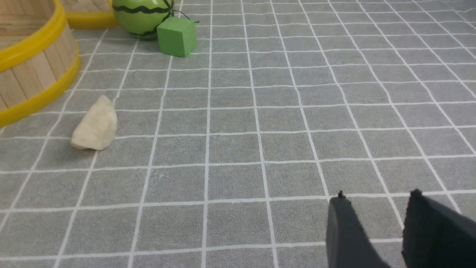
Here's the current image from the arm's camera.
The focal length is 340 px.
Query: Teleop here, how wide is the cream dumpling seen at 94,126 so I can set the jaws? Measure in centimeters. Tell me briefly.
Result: Looks like 3.2 cm.
